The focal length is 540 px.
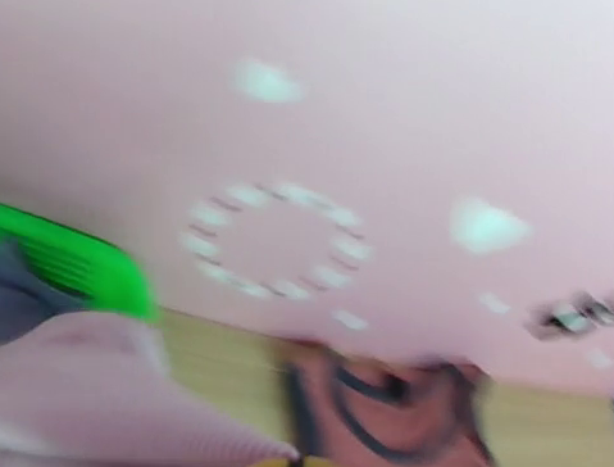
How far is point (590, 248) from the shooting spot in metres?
0.540

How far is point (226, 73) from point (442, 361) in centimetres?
50.7

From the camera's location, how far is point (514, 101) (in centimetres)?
40.0

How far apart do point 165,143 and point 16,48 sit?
0.493 feet

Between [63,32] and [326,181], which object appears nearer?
[63,32]

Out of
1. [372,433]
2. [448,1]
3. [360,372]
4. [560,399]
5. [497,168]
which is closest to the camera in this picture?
[448,1]

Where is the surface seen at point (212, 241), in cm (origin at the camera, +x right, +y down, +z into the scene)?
(-9.2, 0.8, 52.3)

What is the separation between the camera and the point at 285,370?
0.632 meters

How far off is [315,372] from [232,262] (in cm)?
16.9

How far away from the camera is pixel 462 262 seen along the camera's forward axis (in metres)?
0.553

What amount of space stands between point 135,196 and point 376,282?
26.5cm

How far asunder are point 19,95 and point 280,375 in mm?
423

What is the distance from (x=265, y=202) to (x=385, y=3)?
0.213 m

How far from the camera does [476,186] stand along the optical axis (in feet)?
1.547

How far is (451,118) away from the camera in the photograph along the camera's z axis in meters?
0.414

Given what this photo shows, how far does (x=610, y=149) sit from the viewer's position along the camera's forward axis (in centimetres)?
43.4

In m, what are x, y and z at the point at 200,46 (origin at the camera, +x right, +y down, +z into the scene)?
(-0.075, -0.132, 0.363)

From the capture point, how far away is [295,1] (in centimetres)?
33.9

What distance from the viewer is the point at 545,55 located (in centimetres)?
36.6

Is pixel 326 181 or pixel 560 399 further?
pixel 560 399

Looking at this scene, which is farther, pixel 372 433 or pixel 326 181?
pixel 372 433

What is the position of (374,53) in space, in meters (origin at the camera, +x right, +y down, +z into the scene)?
(0.050, -0.129, 0.371)

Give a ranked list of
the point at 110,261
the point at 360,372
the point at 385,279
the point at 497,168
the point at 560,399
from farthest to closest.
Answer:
1. the point at 560,399
2. the point at 360,372
3. the point at 385,279
4. the point at 110,261
5. the point at 497,168
